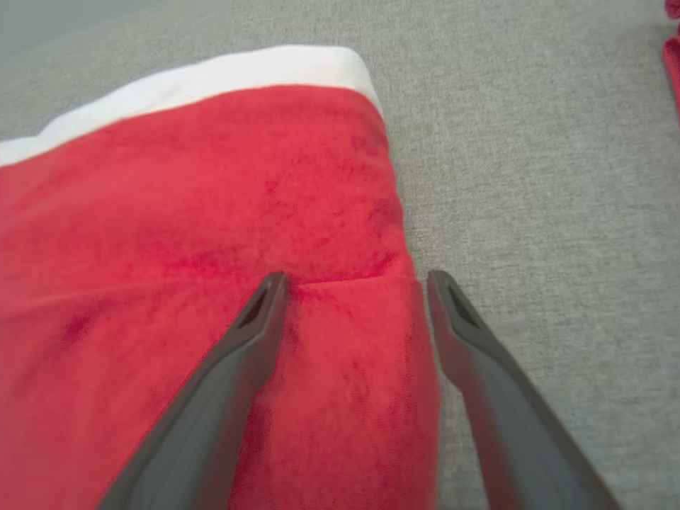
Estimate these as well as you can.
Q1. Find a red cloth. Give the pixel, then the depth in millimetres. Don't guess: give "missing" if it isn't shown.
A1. x=173, y=233, 105mm

